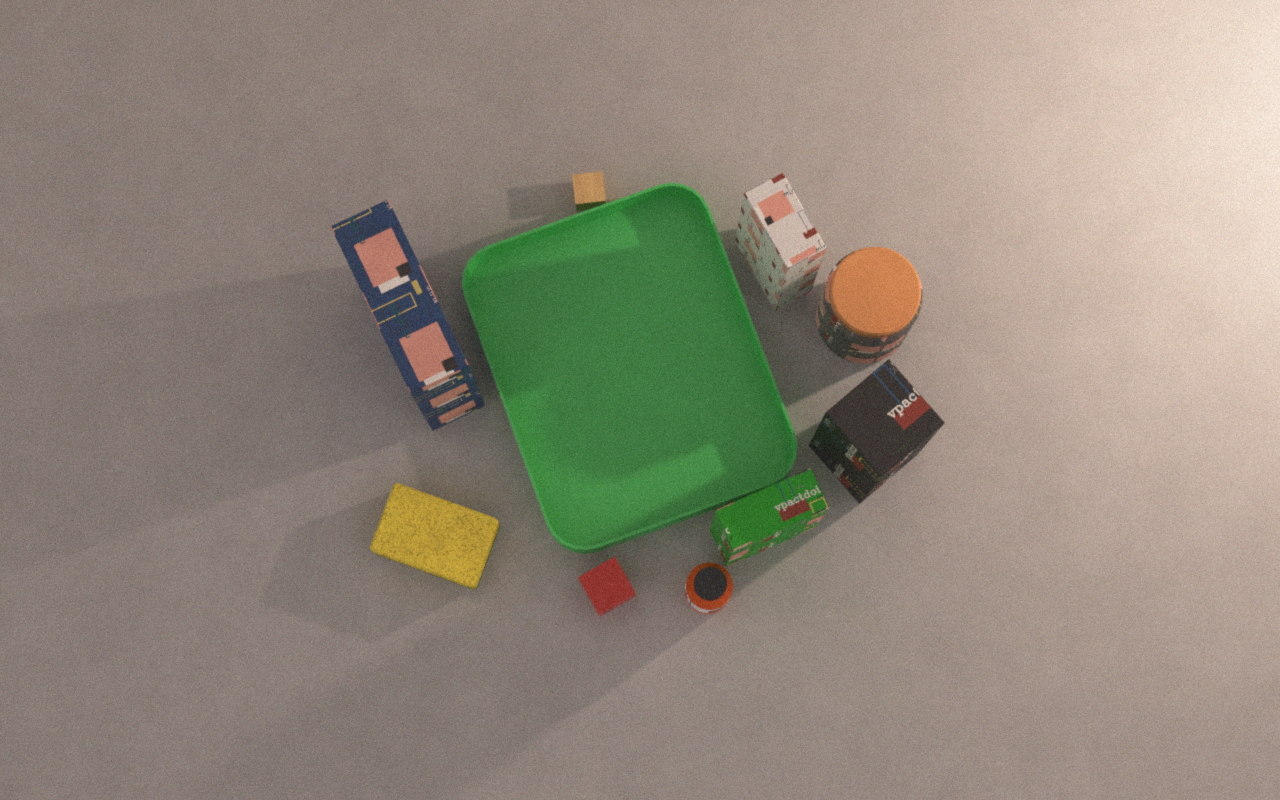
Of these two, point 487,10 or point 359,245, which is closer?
point 359,245

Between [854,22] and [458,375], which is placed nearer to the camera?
[458,375]

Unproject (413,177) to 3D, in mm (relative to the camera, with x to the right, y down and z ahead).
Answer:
(-219, -215, 2219)

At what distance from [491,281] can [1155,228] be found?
0.641 meters

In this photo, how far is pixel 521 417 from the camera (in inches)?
85.75

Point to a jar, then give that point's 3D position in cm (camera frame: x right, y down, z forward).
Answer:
(869,304), at (20.7, -8.6, 206.9)

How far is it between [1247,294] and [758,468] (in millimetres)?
500

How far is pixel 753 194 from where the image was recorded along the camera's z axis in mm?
2025

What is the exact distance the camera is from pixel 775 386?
2.147 m

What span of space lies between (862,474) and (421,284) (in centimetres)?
42.5

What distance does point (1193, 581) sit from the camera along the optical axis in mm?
2156

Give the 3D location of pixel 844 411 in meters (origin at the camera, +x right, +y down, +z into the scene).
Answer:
(0.176, 0.010, 1.980)

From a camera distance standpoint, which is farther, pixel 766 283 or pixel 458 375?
pixel 766 283

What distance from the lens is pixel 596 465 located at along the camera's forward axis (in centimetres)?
217.1

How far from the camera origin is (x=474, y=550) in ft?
6.960

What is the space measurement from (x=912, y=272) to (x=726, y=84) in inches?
11.74

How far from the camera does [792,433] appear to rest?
214.0 cm

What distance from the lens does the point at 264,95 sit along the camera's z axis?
2.233m
